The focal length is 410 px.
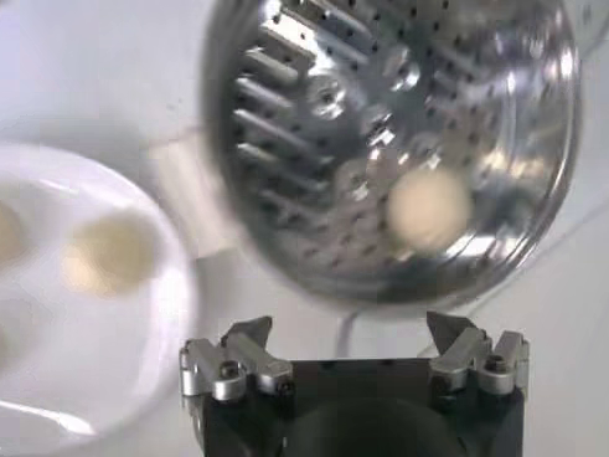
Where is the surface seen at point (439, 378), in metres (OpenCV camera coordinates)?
(0.050, 0.055, 0.147)

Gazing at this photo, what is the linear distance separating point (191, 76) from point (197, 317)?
27.4cm

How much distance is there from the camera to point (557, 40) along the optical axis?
1.004ft

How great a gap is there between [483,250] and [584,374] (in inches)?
18.90

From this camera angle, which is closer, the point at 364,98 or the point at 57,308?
the point at 364,98

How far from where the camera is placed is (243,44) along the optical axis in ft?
1.06

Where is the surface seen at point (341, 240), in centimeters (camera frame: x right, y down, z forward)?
(3.4, 1.1, 36.4)

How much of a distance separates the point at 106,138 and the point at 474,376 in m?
0.44

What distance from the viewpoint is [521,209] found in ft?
1.11

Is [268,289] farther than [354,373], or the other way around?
[268,289]

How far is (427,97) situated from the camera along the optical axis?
36.1cm

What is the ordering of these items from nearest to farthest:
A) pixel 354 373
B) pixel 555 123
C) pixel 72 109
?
pixel 354 373, pixel 555 123, pixel 72 109

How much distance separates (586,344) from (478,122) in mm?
484

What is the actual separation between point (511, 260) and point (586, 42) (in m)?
0.43

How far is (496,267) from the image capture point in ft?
1.03

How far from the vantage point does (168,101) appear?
462 mm

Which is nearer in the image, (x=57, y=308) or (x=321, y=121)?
(x=321, y=121)

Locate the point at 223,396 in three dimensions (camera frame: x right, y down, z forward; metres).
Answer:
(-0.028, 0.058, 0.143)

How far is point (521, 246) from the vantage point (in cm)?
31.5

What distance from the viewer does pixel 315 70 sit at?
0.34 m

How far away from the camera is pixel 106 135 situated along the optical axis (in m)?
0.45

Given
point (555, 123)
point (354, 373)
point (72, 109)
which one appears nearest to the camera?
point (354, 373)

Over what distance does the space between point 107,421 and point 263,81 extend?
407 millimetres
